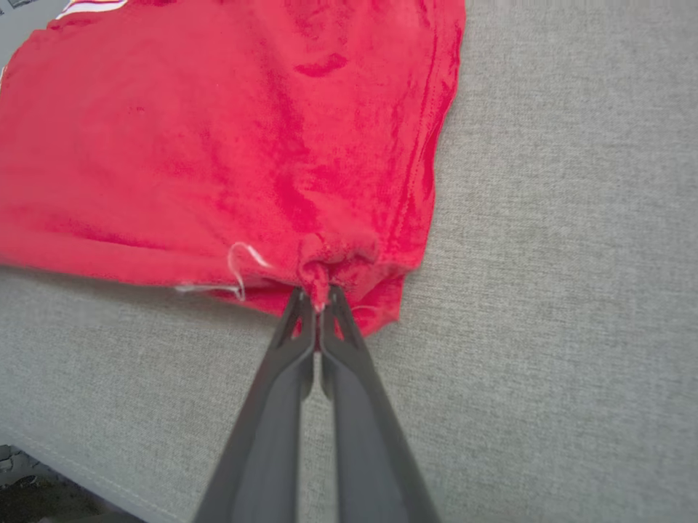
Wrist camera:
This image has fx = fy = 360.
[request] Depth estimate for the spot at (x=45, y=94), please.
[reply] about 27.5 cm
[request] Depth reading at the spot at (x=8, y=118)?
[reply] about 27.5 cm
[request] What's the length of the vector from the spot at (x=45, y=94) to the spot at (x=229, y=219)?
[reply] about 25.5 cm
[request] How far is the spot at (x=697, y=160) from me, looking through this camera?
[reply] about 16.9 cm
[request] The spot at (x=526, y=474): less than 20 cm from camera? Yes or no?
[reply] yes
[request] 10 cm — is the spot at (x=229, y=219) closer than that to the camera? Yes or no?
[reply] no
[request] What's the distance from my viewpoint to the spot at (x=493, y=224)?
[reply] about 17.2 cm
